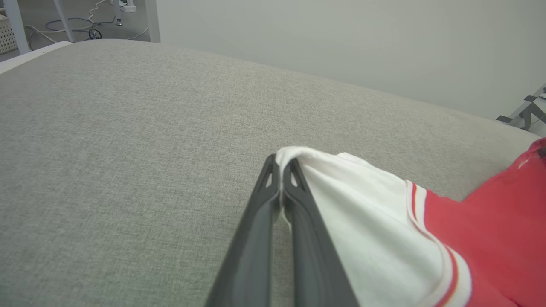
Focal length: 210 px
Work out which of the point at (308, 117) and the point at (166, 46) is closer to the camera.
point at (308, 117)
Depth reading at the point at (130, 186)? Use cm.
15
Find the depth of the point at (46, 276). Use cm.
11
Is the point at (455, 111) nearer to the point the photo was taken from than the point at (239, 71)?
nope
